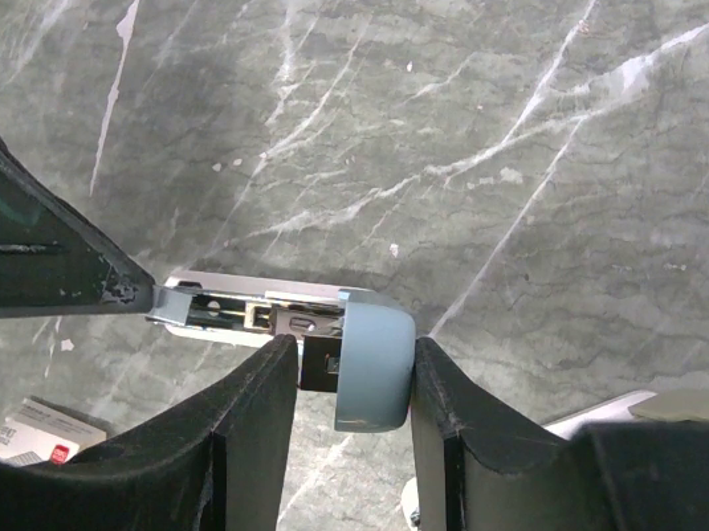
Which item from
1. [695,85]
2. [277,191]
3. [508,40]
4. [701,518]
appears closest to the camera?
[701,518]

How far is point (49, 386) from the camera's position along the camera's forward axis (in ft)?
0.975

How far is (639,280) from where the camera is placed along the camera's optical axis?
0.668 ft

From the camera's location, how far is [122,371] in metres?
0.282

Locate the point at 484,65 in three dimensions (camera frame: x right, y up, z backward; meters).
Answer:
(0.051, 0.079, -0.227)

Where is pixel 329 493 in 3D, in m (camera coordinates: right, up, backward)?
(-0.011, -0.097, -0.242)

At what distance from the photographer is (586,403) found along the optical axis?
208 millimetres

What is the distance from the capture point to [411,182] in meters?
0.235

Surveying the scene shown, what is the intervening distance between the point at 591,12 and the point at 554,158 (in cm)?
5.6

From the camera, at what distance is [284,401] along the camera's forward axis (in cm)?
12.9

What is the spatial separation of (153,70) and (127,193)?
0.061 metres

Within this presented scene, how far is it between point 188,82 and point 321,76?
0.068 metres

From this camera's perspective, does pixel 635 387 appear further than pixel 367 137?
No

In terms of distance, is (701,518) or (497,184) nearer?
(701,518)

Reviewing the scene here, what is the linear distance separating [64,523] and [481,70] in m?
0.219

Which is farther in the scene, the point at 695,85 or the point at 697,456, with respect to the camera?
the point at 695,85

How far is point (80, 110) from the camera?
0.297m

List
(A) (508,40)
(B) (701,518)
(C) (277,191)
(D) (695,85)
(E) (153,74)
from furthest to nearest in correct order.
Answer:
(E) (153,74) → (C) (277,191) → (A) (508,40) → (D) (695,85) → (B) (701,518)

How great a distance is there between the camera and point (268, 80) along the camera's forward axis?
0.853ft

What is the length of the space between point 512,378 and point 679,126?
0.109 m

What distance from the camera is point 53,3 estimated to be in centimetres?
30.7

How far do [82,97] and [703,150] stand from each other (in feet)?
0.927

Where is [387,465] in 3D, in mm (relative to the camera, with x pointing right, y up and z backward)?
(14, -82, -233)
